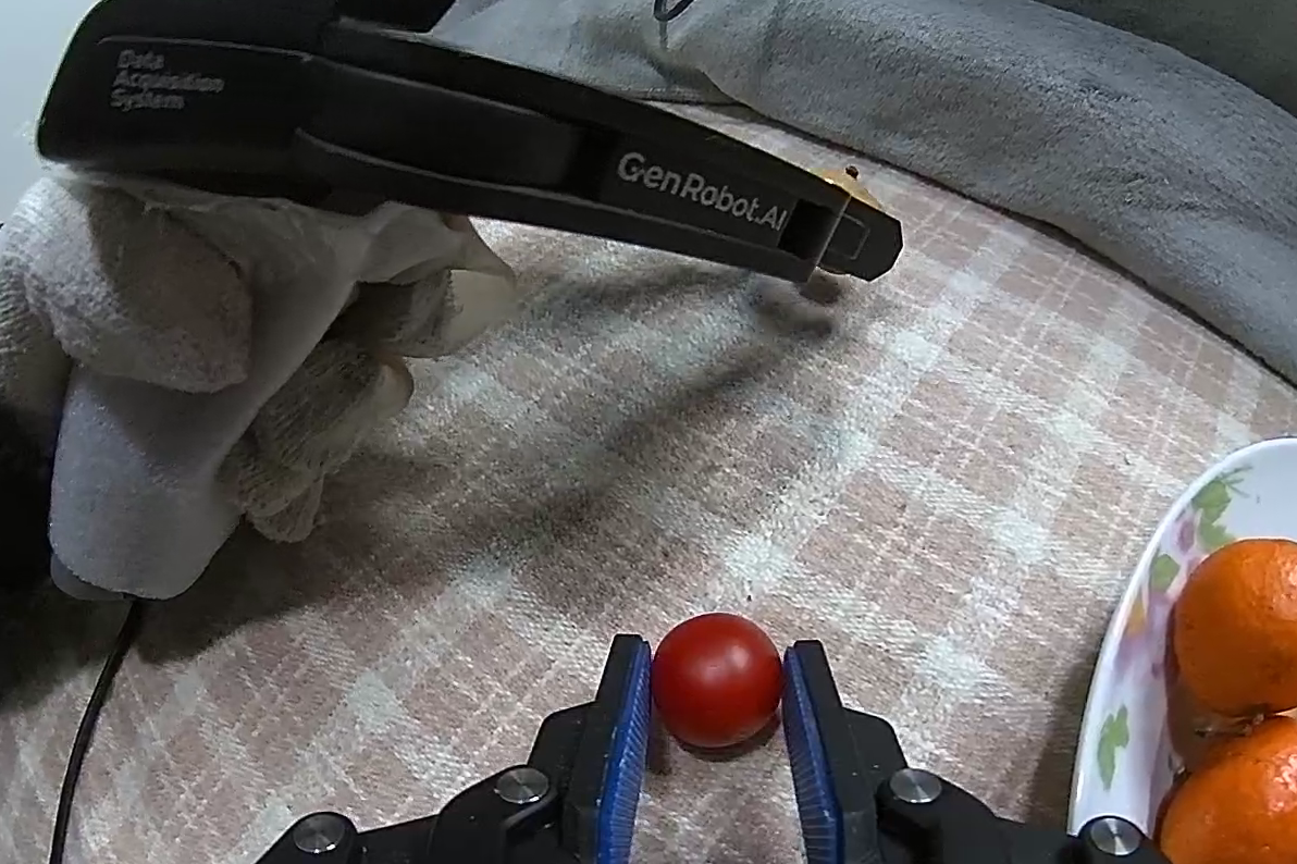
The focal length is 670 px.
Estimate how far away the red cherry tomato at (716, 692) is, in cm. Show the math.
True size ≈ 2.5 cm
Endpoints: (716, 613), (716, 748)
Size in the image = 748 - 613 = 135 px
Depth = focal length * true size / size in the image = 670 * 2.5 / 135 = 12.4 cm
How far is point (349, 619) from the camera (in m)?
0.146
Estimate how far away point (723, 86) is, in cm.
23.8
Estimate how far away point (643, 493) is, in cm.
16.2
